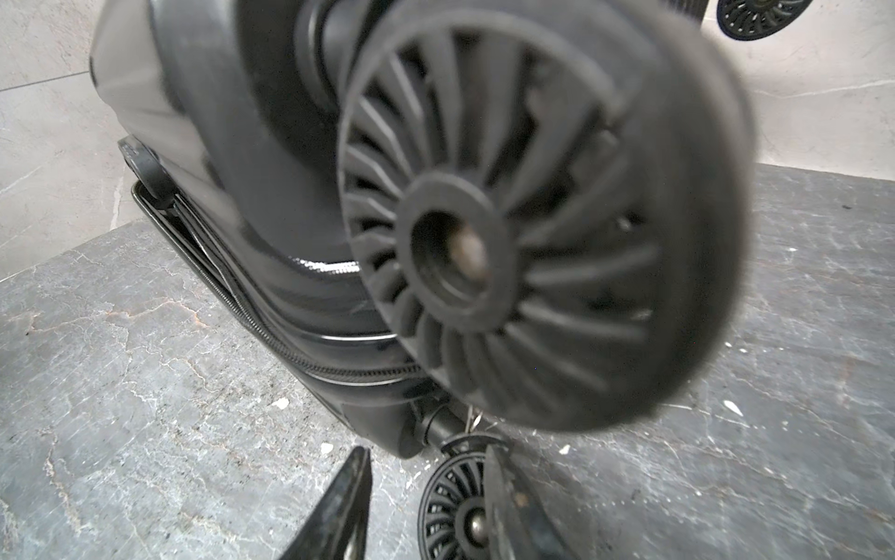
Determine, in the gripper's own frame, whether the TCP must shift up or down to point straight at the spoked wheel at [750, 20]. Up.
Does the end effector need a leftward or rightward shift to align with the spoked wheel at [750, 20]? Right.
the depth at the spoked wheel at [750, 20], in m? 0.252 meters.
